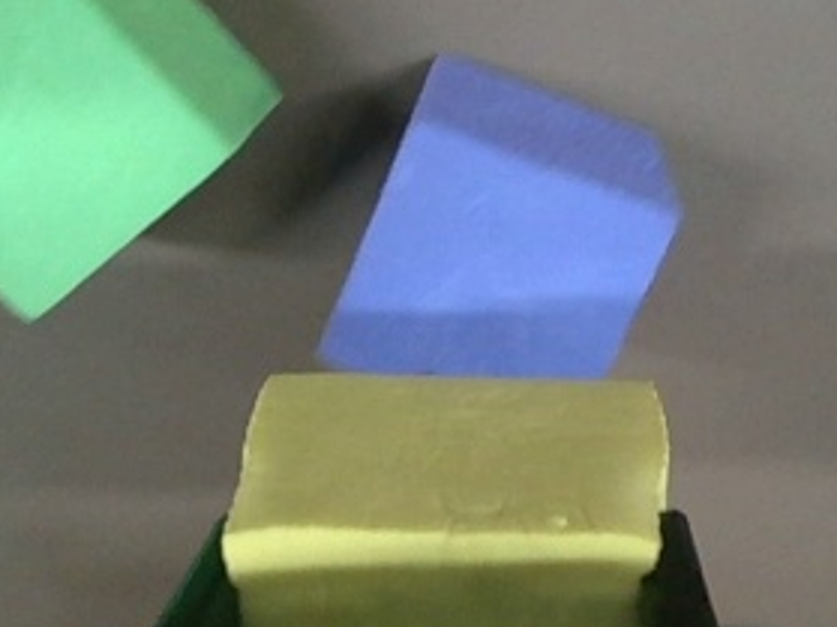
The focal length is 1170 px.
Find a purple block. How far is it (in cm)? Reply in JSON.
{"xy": [526, 220], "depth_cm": 23.7}
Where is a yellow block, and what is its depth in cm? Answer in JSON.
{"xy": [439, 544], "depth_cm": 13.9}
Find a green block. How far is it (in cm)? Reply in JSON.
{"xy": [64, 94], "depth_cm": 22.9}
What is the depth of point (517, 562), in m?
0.139
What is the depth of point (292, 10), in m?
0.285
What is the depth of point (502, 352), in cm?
24.5
